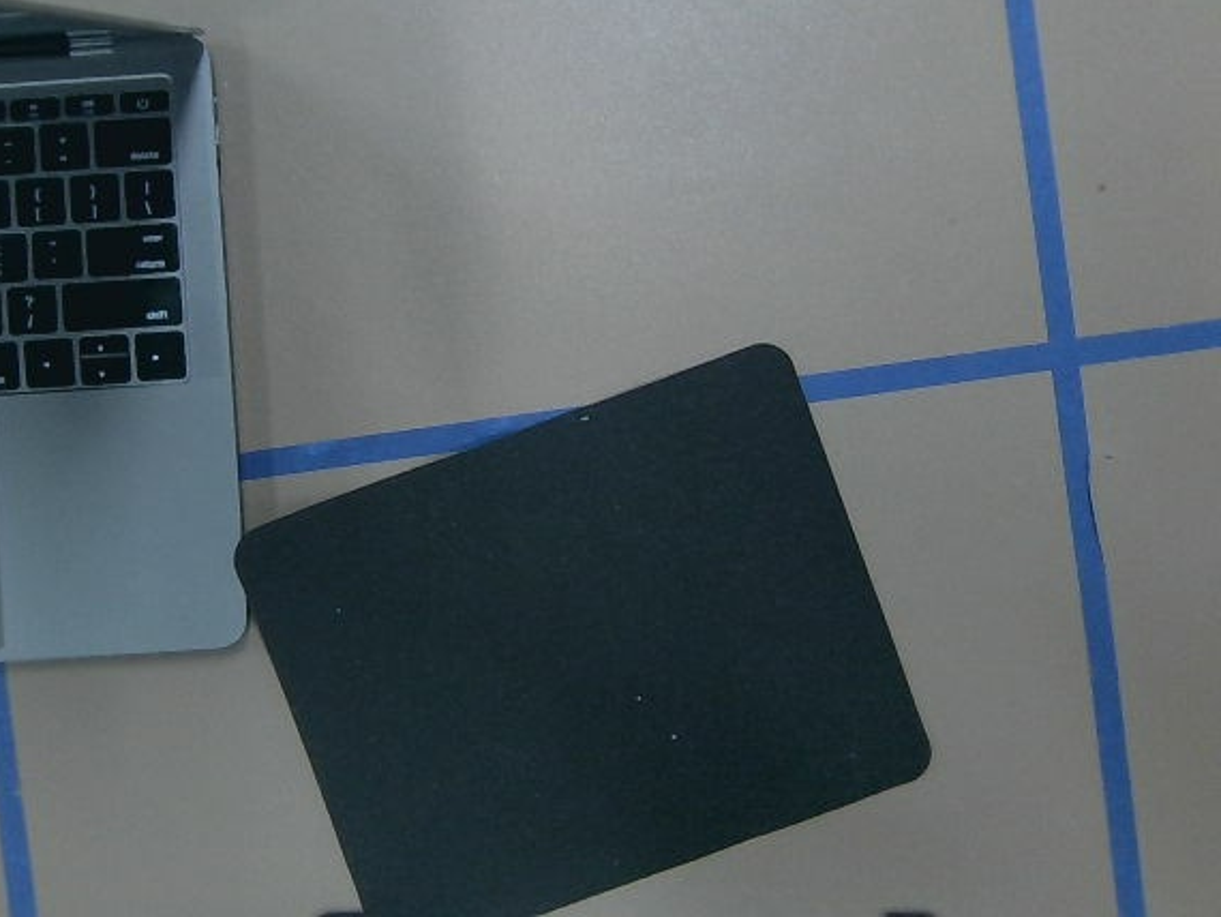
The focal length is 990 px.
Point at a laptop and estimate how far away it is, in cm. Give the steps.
Pixel: (48, 487)
Endpoints: (48, 11), (48, 658)
Span in the image = 658 - 11 = 647 px
Actual span: about 21.8 cm
Depth = focal length * actual span / span in the image = 990 * 21.8 / 647 = 33.4 cm
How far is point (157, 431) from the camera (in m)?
0.341
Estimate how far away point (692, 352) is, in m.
0.349
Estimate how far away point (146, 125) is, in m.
0.341
